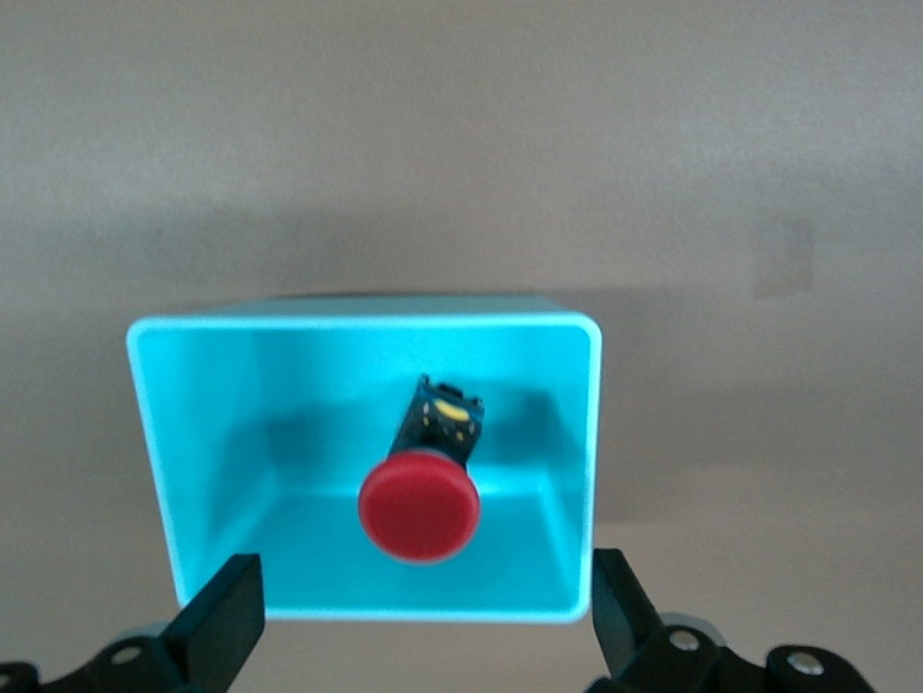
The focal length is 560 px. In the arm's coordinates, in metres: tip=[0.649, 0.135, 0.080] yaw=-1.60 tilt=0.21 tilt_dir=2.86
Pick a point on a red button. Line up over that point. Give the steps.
Red button: pixel (418, 498)
Going straight down, the gripper lands at: (435, 540)
Offset right in the picture ≈ -0.004 m
Offset up in the picture ≈ 0.015 m
Picture right, in the arm's axes = (cos(yaw), sin(yaw)) = (cos(-1.60), sin(-1.60)) = (-0.029, -1.000)
Picture up, in the arm's axes = (-sin(yaw), cos(yaw)) = (1.000, -0.029)
Move = offset right * picture right + offset up * picture up = -0.004 * (-0.029, -1.000) + 0.015 * (1.000, -0.029) = (0.015, 0.004) m
Target = tip + move = (0.649, 0.135) + (0.015, 0.004) = (0.664, 0.139) m
Length of the move = sqrt(0.015^2 + 0.004^2) = 0.016 m
Lined up before the move (within 0.02 m)? 0.016 < 0.02, so yes
